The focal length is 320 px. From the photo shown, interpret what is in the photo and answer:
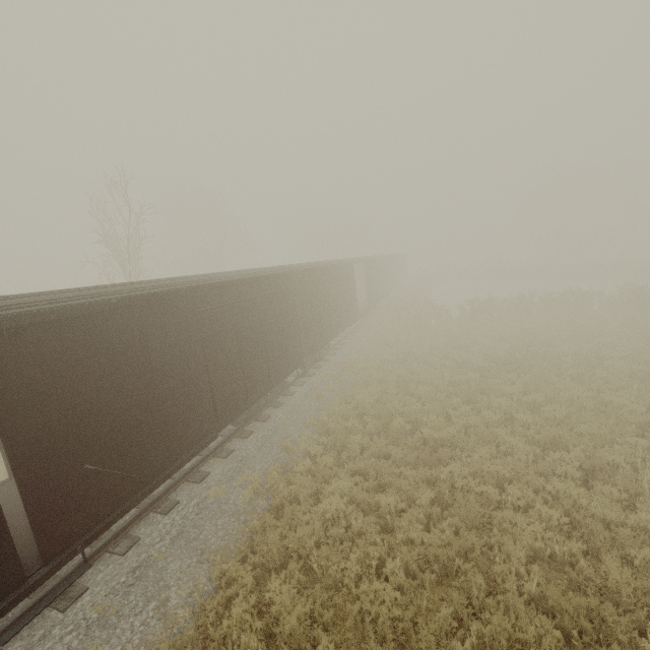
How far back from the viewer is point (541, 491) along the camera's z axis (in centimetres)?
710

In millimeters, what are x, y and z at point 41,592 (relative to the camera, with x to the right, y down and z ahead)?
(-4664, 4397, 5340)

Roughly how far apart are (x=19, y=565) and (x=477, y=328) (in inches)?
860

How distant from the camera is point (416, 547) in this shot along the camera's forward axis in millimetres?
6051

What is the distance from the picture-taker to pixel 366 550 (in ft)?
18.8

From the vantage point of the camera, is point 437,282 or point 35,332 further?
point 437,282

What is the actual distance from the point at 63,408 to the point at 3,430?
28.0 inches

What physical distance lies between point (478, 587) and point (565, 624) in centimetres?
110

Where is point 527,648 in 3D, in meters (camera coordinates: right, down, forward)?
(2.73, 4.36, 4.38)

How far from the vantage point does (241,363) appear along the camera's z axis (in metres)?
9.04

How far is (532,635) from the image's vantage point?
4.54m

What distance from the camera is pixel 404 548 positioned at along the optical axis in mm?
5723

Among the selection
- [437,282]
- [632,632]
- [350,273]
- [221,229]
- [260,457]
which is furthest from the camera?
[437,282]

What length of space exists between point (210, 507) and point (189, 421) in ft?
6.70

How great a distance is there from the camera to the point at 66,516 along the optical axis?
4848mm

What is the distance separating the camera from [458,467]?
25.9 feet

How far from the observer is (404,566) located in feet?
18.9

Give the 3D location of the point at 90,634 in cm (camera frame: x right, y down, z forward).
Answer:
(-358, 474, 498)

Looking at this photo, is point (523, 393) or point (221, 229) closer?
point (523, 393)

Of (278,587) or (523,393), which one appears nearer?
(278,587)

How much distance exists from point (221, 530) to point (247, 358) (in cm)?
423

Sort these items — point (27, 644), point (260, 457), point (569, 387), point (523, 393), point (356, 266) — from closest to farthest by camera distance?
point (27, 644), point (260, 457), point (569, 387), point (523, 393), point (356, 266)
